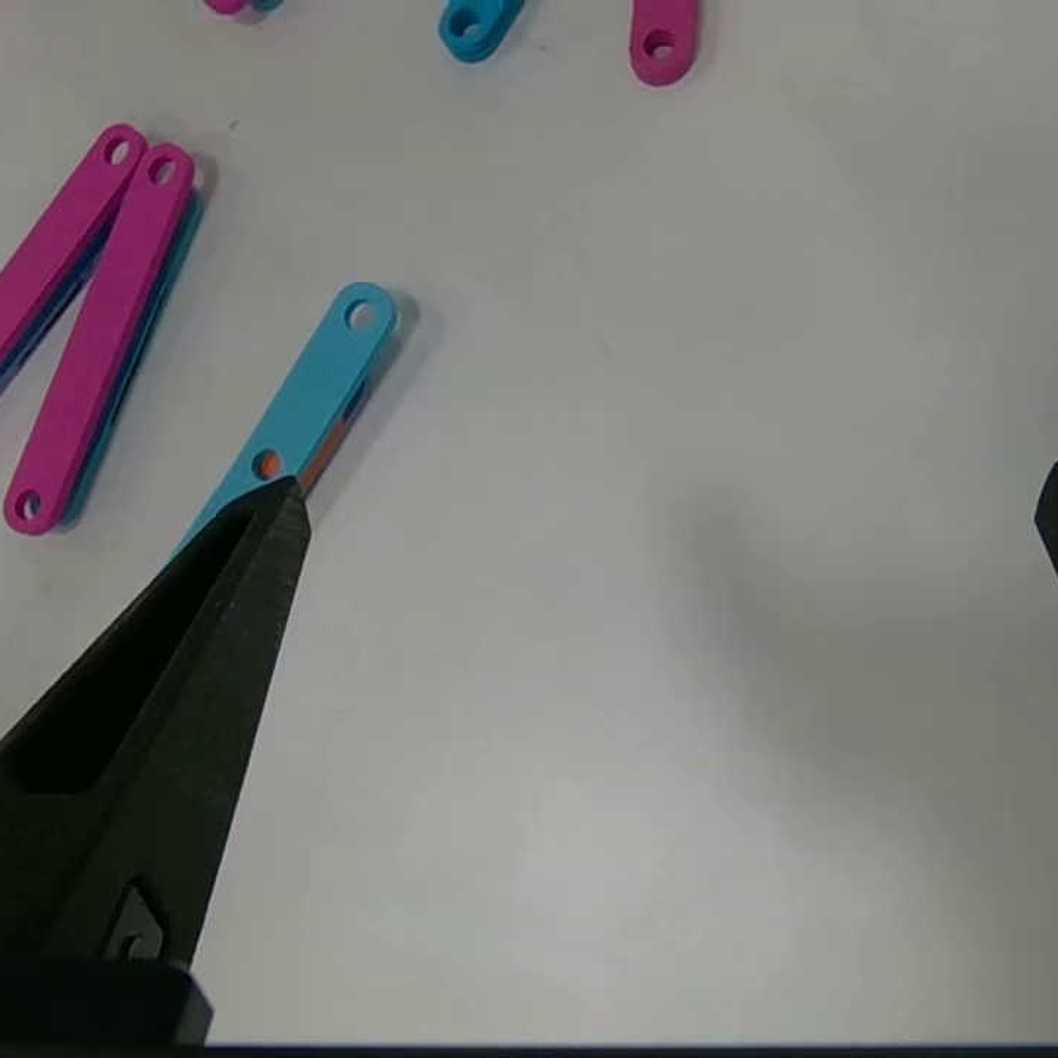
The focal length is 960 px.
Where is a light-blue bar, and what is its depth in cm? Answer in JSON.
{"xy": [313, 388], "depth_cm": 27.0}
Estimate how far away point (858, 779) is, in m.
0.226
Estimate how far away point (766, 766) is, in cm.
23.2
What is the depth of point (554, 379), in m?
0.265
